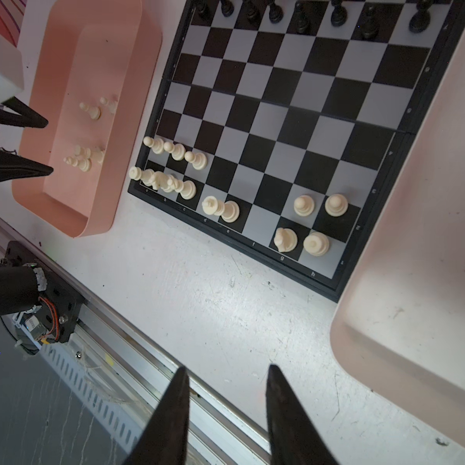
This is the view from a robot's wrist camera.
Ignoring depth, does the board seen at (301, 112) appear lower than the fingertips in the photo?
No.
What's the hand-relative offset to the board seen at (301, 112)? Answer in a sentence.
To touch the board, the robot must shift its gripper 6.7 cm to the right, 7.3 cm up and 17.4 cm forward.
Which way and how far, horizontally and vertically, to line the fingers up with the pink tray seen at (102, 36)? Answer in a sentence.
You point straight at the pink tray after moving 16.6 cm to the left and 15.1 cm up.
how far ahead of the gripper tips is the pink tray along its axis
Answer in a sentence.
The along-axis distance from the fingertips to the pink tray works out to 38.2 cm.
